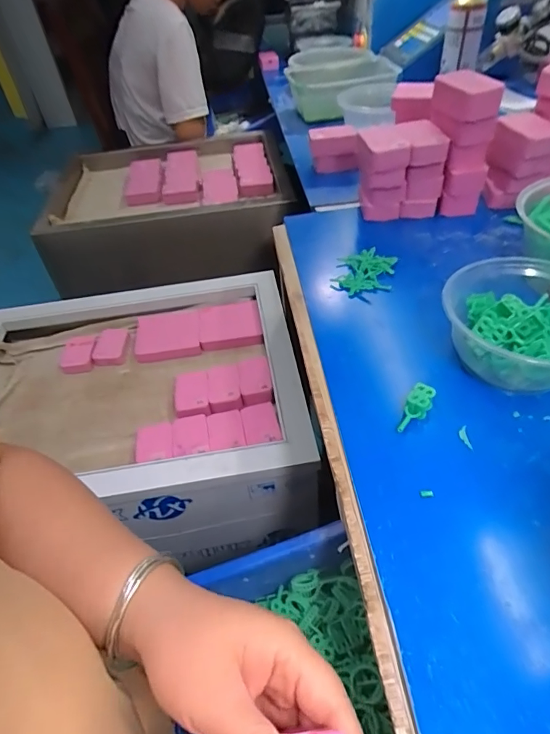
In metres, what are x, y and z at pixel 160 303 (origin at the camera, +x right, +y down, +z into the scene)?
(-0.196, -0.108, 0.780)

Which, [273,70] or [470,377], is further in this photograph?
[273,70]

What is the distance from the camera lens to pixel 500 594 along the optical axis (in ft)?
0.895

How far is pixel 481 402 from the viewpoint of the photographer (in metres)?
0.376

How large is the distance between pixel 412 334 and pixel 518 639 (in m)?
0.261

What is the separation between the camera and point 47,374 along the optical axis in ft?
2.366

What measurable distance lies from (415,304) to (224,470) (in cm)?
27.9

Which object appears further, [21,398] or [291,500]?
[21,398]

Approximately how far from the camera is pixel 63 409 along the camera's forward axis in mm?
668

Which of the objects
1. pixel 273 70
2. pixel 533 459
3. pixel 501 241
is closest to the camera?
pixel 533 459

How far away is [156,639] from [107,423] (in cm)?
46.5

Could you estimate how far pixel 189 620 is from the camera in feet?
0.734

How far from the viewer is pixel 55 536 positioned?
286 millimetres

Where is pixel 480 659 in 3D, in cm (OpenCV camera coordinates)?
(11.4, 16.1, 25.2)

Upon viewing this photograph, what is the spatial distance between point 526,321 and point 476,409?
8.4cm

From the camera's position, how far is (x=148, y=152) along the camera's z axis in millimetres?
1059

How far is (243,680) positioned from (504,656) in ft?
0.489

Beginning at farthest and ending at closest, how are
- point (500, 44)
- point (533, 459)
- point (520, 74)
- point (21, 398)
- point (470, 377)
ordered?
point (520, 74), point (500, 44), point (21, 398), point (470, 377), point (533, 459)

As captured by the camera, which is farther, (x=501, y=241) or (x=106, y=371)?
(x=106, y=371)

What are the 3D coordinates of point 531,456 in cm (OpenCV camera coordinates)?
(19.0, 6.6, 33.8)

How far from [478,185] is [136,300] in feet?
1.789

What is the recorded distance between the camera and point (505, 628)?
0.261 m

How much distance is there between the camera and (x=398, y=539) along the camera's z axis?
30.3cm
